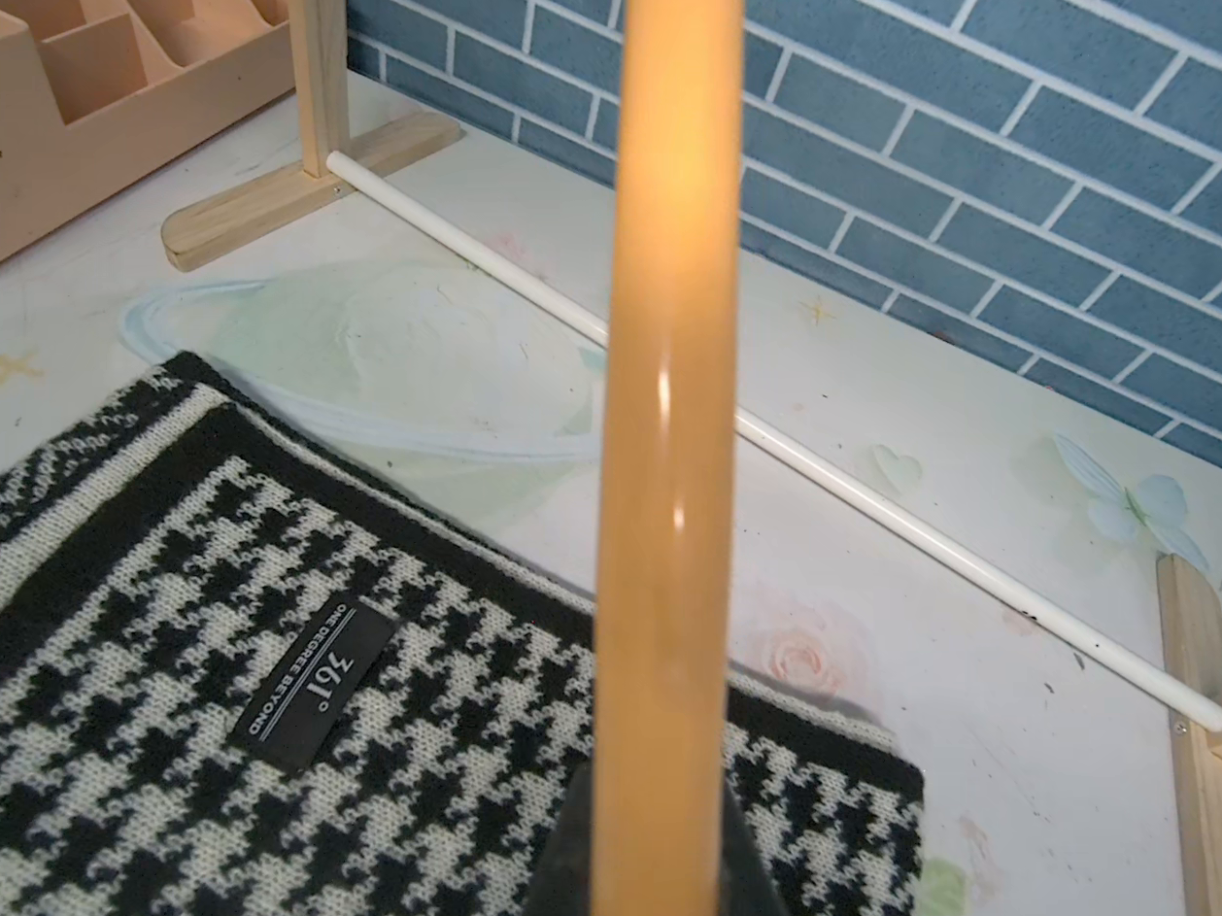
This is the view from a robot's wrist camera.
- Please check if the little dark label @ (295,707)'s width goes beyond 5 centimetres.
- no
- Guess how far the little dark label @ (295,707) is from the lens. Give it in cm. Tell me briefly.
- Seen from the camera, the little dark label @ (295,707) lies at a depth of 22.5 centimetres.
